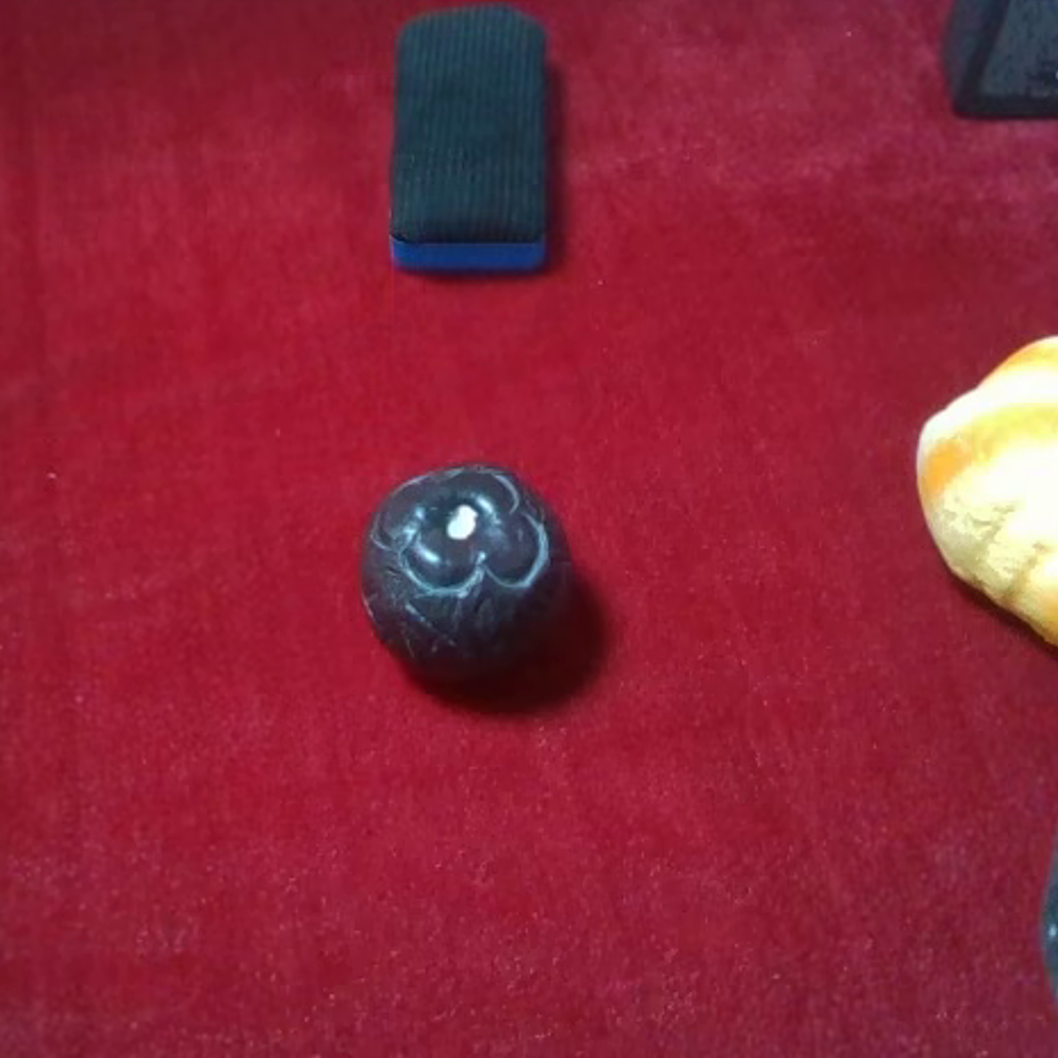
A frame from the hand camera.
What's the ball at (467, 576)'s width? 0.056 metres
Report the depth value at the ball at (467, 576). 0.360 metres
